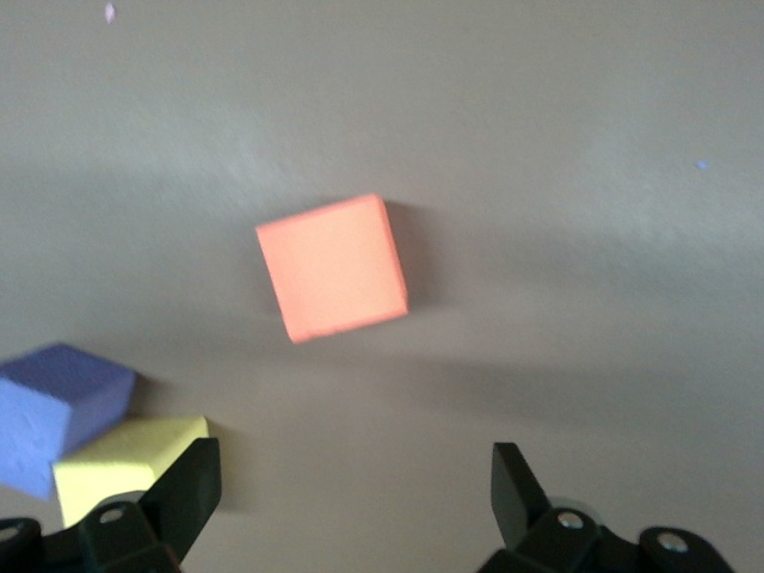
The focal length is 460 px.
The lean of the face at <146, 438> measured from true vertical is 1 deg.
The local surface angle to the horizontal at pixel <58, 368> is 90 deg.
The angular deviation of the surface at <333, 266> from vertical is 89 deg.
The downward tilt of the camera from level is 80 deg.
